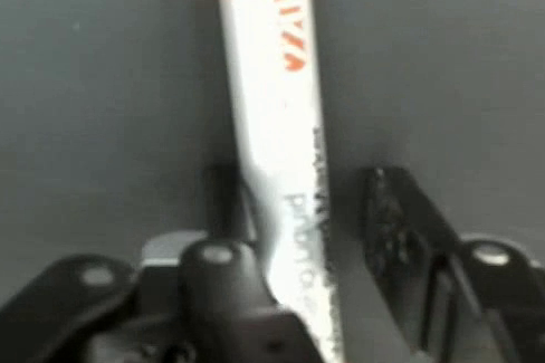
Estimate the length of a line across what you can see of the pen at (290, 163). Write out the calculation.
True size ≈ 1.6 cm
Opposite edges: (240, 169), (326, 159)
Size in the image = √((326 − 240)² + (169 − 159)²) = 87 px
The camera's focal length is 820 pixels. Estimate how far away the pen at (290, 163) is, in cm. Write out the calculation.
Depth = focal length × true size / size in the image = 820 × 1.6 / 87 = 15.1 cm
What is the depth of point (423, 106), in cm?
16.7
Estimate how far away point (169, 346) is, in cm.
11.9
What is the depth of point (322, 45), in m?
0.16
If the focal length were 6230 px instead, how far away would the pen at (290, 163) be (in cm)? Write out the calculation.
Depth = focal length × true size / size in the image = 6230 × 1.6 / 87 = 114.6 cm
